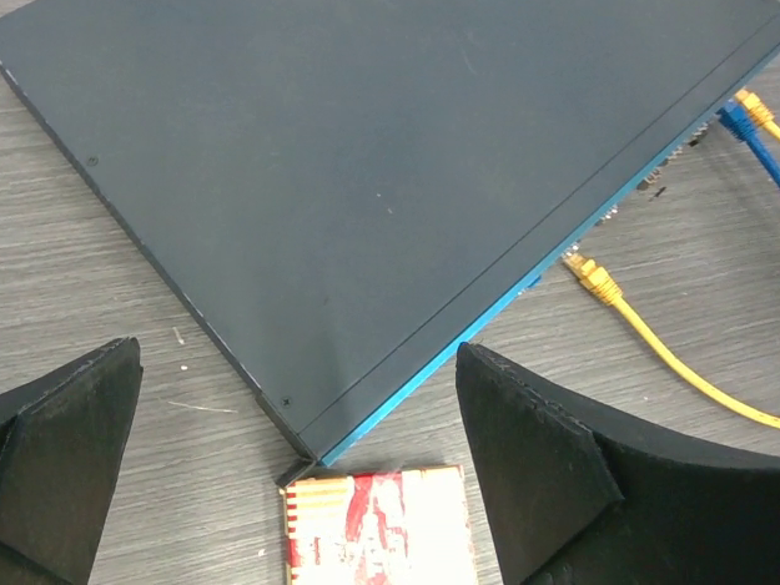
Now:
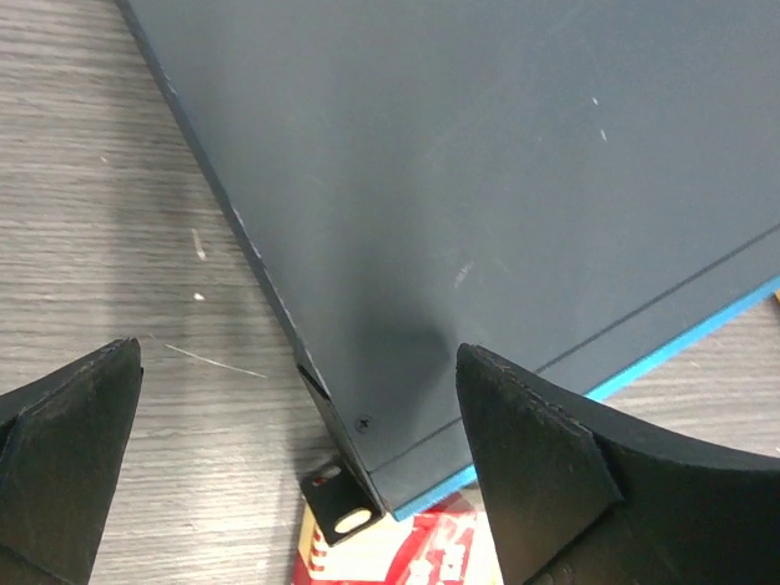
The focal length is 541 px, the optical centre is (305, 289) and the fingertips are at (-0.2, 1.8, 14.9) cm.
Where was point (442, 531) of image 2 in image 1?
[377, 486]
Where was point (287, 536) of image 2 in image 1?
[276, 527]
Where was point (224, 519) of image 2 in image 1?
[227, 520]
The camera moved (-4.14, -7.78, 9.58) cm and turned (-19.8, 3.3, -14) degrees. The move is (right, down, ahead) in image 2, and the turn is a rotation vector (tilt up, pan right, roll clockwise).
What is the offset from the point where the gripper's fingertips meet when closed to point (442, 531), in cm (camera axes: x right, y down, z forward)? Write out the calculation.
Match in image 1: (377, 486)
Lens distortion: small
Corrected for the turn = (377, 486) rotated by (19.8, -3.3, 14) degrees = (318, 299)
Shift in y = 299 - 531 = -232 px
Pixels from centre = 299 - 289 = 10 px
Depth = (focal length * move down - pixels from centre * move ahead) / shift = (541 * (-7.78) - 10 * 9.58) / (-232) = (-4208.98 - 95.8) / (-232) = -4304.78 / (-232) = 18.6 cm
Right of the camera = (x - centre x) * depth / focal length = (442 - 305) * 18.6 / 541 = 4.7 cm
Down from the camera = (y - centre y) * depth / focal length = (531 - 289) * 18.6 / 541 = 8.3 cm
From the fingertips = (right, down, depth) - fingertips = (4.7, 8.3, 18.6) - (-0.2, 1.8, 14.9) = (4.9, 6.5, 3.7) cm
Between the fingers? no
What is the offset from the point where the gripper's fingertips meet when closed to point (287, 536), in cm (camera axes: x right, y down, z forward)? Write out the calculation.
Match in image 1: (276, 527)
Lens distortion: small
Corrected for the turn = (276, 527) rotated by (19.8, -3.3, 14) degrees = (217, 312)
Shift in y = 312 - 536 = -224 px
Pixels from centre = 312 - 289 = 23 px
Depth = (focal length * move down - pixels from centre * move ahead) / shift = (541 * (-7.78) - 23 * 9.58) / (-224) = (-4208.98 - 220.34) / (-224) = -4429.32 / (-224) = 19.8 cm
Right of the camera = (x - centre x) * depth / focal length = (287 - 305) * 19.8 / 541 = -0.7 cm
Down from the camera = (y - centre y) * depth / focal length = (536 - 289) * 19.8 / 541 = 9.0 cm
From the fingertips = (right, down, depth) - fingertips = (-0.7, 9.0, 19.8) - (-0.2, 1.8, 14.9) = (-0.5, 7.2, 4.9) cm
Between the fingers? no
